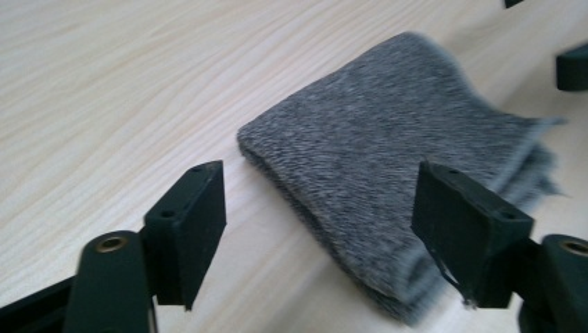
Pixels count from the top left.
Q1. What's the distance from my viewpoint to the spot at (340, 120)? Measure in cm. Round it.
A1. 18

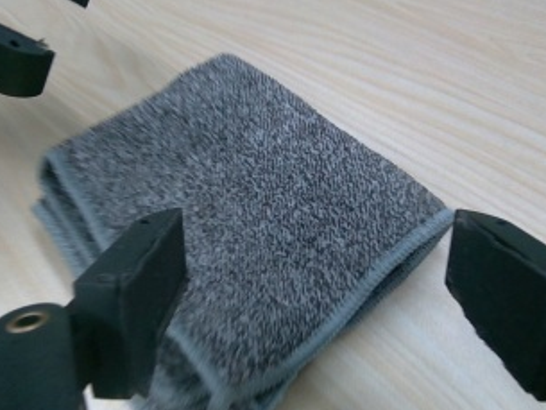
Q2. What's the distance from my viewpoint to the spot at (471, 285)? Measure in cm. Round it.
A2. 9

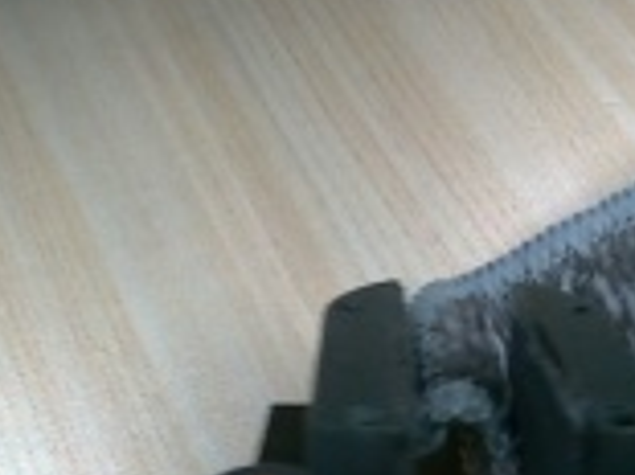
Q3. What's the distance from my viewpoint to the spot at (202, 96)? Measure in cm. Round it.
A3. 14

